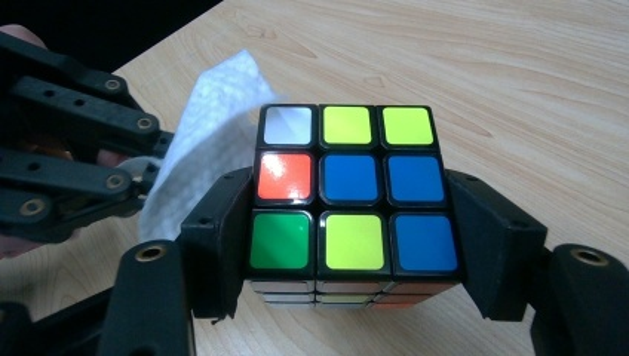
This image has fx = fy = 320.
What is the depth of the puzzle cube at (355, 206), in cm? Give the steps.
Physical size ≈ 4.7 cm
Opposite edges: (255, 206), (450, 206)
Size in the image = 450 - 255 = 195 px
Depth = focal length * physical size / size in the image = 320 * 4.7 / 195 = 7.7 cm
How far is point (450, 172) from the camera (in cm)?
8.5
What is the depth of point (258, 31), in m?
0.373
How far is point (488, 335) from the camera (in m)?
0.147
